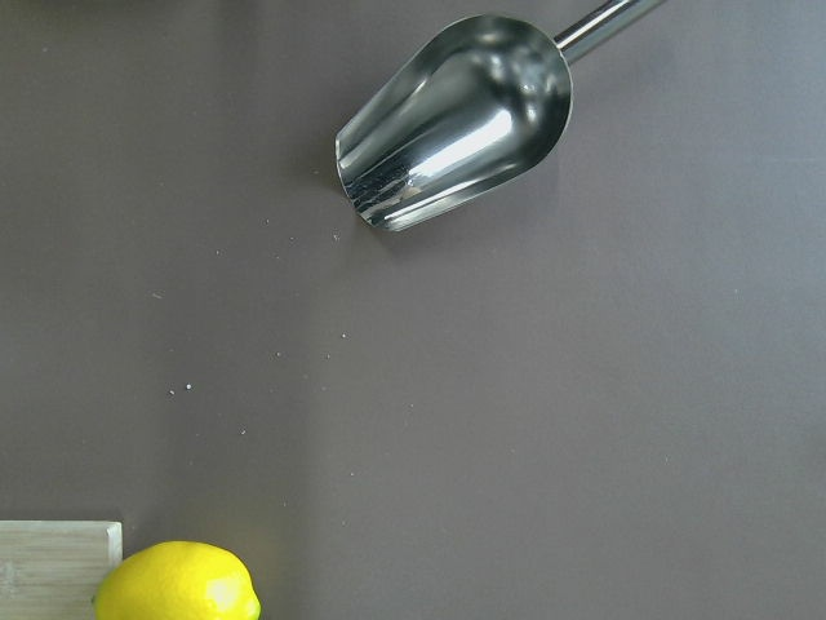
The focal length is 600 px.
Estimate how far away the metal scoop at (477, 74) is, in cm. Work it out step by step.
Physical size ≈ 9.4 cm
Edges: (438, 35), (551, 148)
Size in pixels = √((551 − 438)² + (148 − 35)²) = 160 px
Distance = focal length × physical size ÷ size in pixels = 600 × 9.4 ÷ 160 = 35.2 cm
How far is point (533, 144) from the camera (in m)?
0.353
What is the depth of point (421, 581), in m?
0.377
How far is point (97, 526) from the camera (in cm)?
37.0
